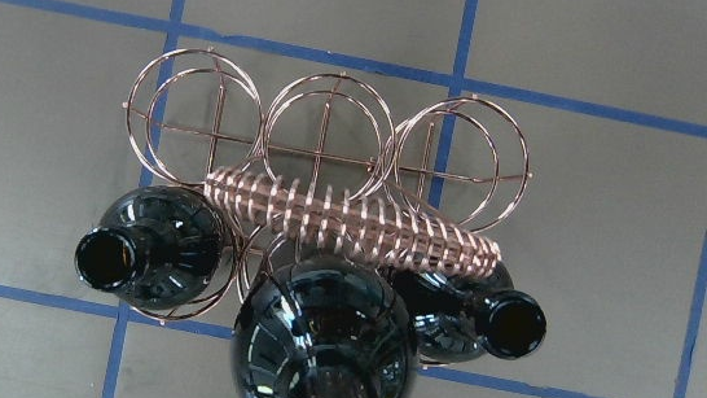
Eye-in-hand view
Q: Is the black wine bottle near (153, 252)'s width under 4 centimetres?
A: no
Q: Give me the depth of the black wine bottle near (153, 252). (in cm)
A: 26
